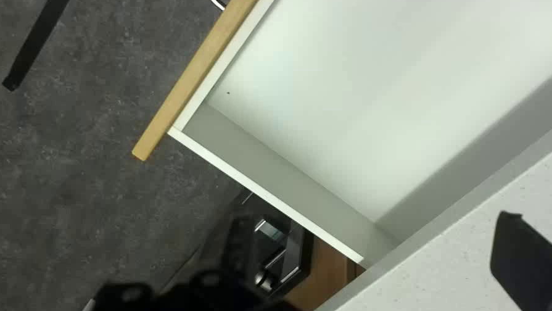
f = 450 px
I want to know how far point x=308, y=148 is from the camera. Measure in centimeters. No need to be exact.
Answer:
about 58cm
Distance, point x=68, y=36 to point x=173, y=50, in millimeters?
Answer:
about 316mm
